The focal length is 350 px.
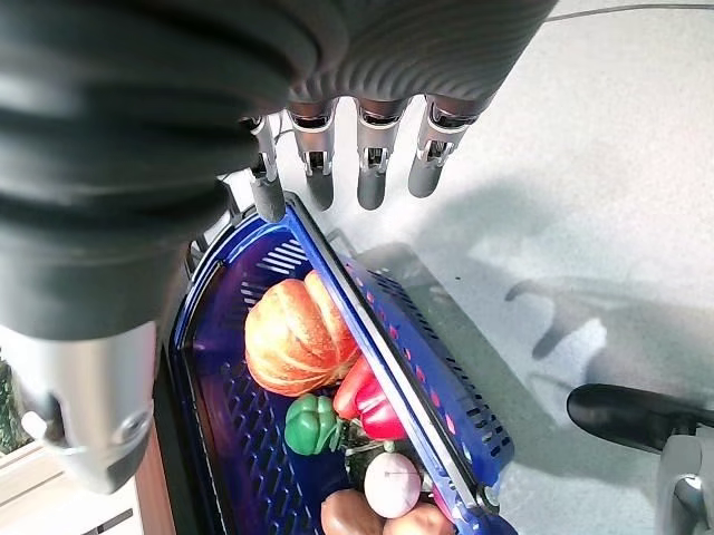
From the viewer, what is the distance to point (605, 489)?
492 mm

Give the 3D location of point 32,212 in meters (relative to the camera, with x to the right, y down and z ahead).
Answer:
(-0.036, -0.009, 0.043)

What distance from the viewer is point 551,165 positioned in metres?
0.591

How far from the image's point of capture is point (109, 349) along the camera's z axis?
0.185 ft

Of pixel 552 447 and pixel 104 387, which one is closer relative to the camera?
pixel 104 387

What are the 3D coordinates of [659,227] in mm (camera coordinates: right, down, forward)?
(452, -80, 499)

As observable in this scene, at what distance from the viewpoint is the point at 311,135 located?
0.131 metres

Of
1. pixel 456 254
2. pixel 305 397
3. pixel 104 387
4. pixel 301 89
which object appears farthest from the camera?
pixel 456 254

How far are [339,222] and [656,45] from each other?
618 millimetres

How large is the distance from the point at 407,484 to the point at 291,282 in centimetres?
28.7

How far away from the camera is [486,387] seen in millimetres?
594

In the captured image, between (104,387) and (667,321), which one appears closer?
(104,387)

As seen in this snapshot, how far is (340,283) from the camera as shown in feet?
1.111

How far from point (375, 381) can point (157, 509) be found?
0.265 m

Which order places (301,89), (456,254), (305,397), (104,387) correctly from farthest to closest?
(456,254)
(305,397)
(301,89)
(104,387)

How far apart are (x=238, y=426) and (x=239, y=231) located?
265 mm

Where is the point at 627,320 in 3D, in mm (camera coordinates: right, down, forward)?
(409, 50, 504)

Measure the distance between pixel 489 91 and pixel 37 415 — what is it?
0.394ft

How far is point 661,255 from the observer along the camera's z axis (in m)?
0.494

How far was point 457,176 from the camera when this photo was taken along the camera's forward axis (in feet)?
2.256

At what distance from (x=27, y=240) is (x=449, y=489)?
0.282 meters

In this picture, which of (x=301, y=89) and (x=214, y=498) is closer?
(x=301, y=89)

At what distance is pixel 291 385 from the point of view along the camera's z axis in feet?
1.599
